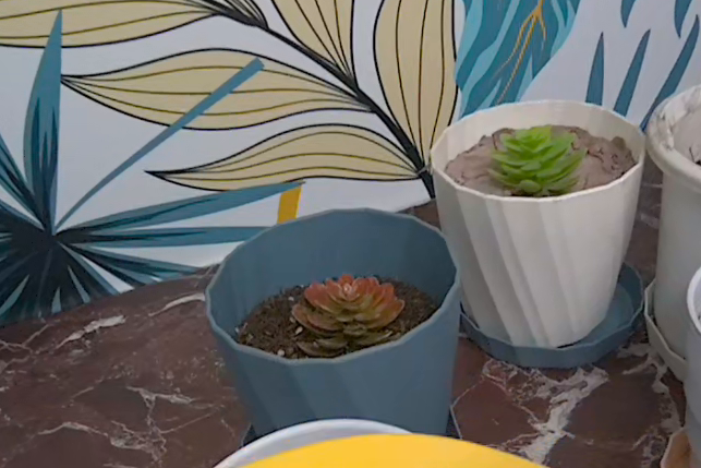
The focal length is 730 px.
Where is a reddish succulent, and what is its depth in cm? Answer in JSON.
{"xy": [345, 311], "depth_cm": 39.6}
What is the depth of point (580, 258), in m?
0.452
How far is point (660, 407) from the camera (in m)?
0.467
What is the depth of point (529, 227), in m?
0.435
